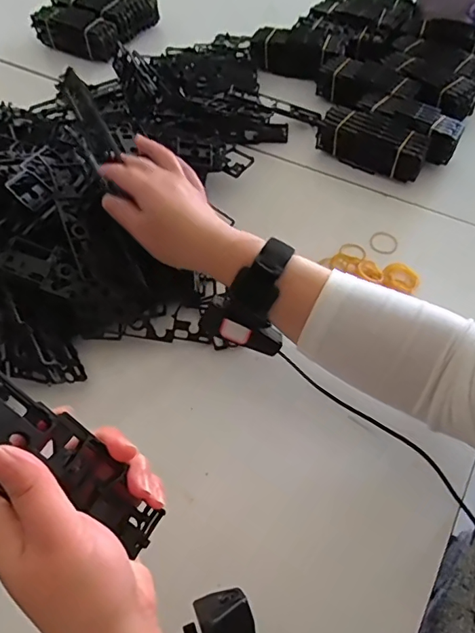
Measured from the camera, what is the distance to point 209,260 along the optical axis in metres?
0.39

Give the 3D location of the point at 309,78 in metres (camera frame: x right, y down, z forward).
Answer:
(0.103, -0.330, 0.703)

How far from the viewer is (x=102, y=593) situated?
20.6 centimetres

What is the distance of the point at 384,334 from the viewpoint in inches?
14.27

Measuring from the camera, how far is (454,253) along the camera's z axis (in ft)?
1.84

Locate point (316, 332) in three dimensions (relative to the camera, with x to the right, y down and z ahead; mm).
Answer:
(64, 14, 386)

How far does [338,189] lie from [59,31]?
47.7 cm

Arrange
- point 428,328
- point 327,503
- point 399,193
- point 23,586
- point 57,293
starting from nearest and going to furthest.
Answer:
point 23,586, point 428,328, point 327,503, point 57,293, point 399,193

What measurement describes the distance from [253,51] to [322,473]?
0.60 meters

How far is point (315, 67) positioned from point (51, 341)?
1.694 feet

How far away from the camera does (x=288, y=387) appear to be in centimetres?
42.5

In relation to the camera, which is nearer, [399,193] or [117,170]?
[117,170]

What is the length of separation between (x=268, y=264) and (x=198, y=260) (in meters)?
0.06

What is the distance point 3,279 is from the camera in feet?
1.44

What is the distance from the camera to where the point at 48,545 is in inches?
8.18

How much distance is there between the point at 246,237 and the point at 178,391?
14.9cm

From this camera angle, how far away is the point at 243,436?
0.42m

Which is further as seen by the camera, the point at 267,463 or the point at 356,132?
the point at 356,132

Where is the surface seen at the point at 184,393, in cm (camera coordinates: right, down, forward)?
(-4.6, 6.9, 43.0)

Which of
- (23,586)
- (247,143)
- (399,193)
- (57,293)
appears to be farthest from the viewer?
(247,143)

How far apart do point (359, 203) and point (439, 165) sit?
10.7 cm

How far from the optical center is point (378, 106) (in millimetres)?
599
